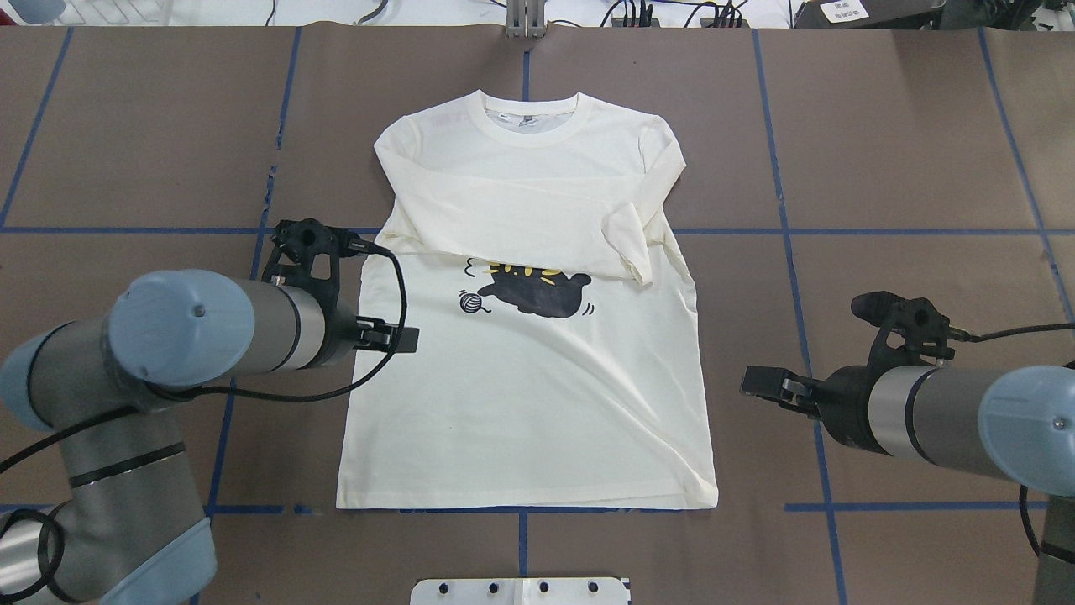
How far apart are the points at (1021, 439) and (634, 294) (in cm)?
53.5
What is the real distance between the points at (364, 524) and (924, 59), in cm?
117.5
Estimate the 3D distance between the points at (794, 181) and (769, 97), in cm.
16.4
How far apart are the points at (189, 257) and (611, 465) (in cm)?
68.8
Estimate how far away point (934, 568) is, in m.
0.738
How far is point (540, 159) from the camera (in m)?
0.940
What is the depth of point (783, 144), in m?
0.965
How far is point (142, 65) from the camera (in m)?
1.000
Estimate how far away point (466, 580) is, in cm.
71.6
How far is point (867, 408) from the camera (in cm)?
47.9
